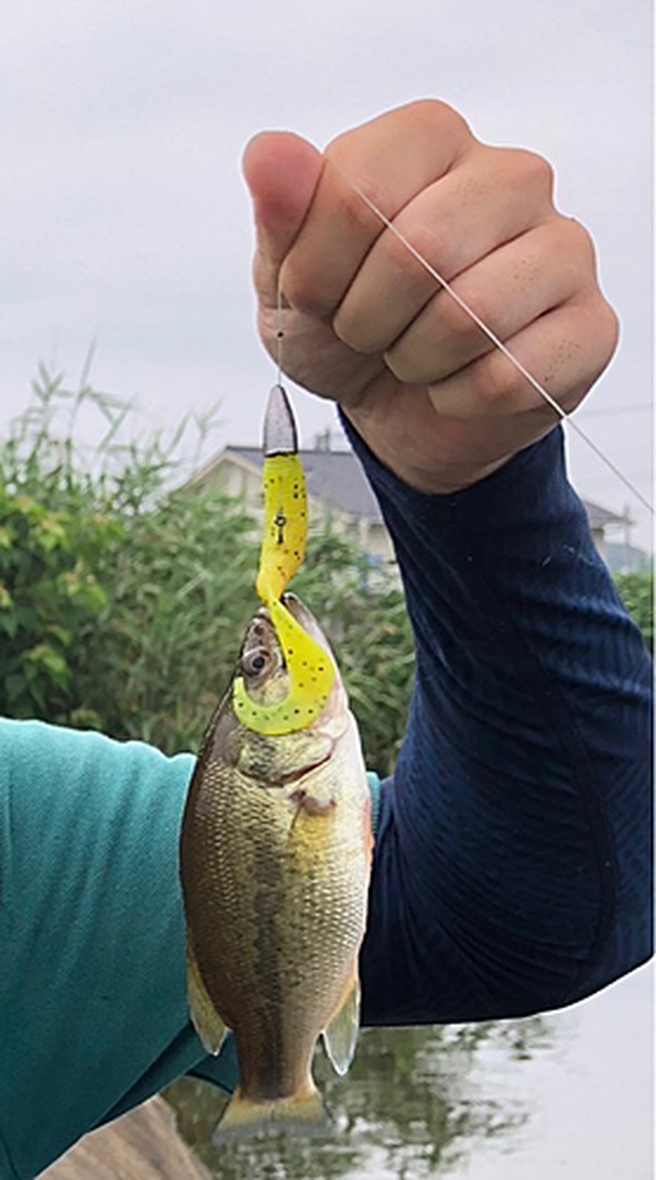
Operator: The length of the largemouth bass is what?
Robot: Roughly 14.0 cm.
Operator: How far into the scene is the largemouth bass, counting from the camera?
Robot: Roughly 77.8 cm.
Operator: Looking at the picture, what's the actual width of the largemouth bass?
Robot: Roughly 4.8 cm.
